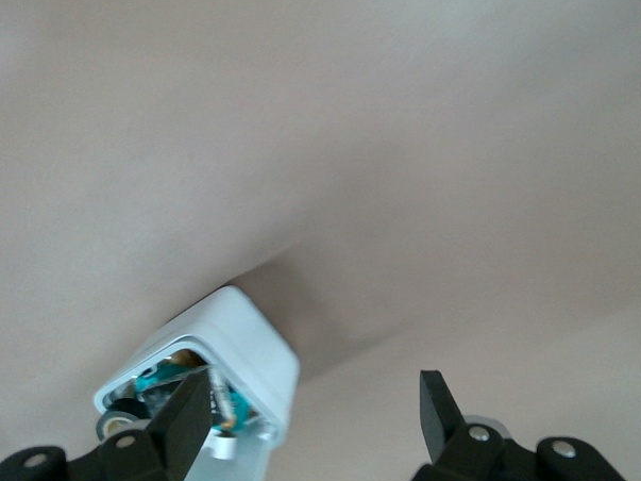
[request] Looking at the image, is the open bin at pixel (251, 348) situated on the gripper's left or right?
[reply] left
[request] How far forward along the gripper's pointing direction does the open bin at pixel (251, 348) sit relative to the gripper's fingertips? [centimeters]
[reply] 24.6 centimeters
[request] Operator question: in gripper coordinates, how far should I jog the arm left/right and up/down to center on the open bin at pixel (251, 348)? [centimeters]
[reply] left by 8.0 centimeters, then down by 8.6 centimeters
